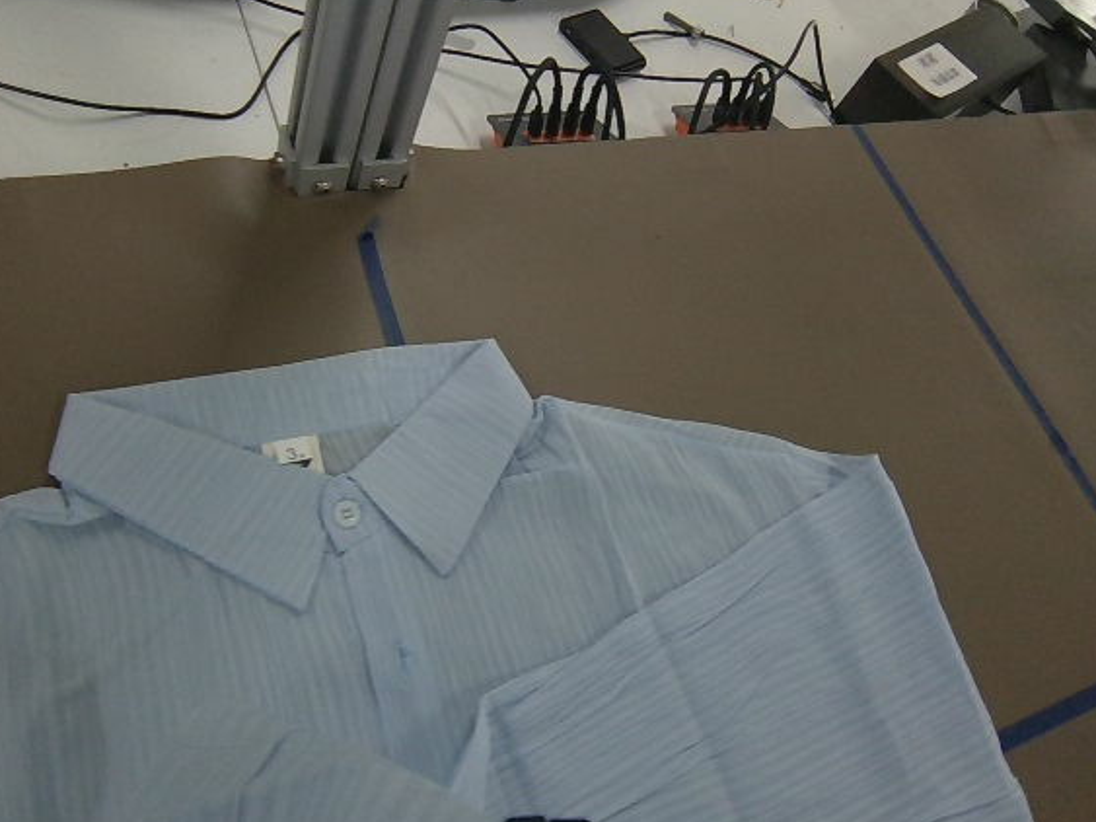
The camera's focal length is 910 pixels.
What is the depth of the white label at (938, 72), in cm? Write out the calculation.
True size ≈ 4.8 cm
Edge pixels: (919, 53), (956, 90)
Size in pixels = √((956 − 919)² + (90 − 53)²) = 52 px
Distance = focal length × true size / size in pixels = 910 × 4.8 / 52 = 84.0 cm
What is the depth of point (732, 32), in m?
0.884
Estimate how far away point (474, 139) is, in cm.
69.9
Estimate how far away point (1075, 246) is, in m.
0.678
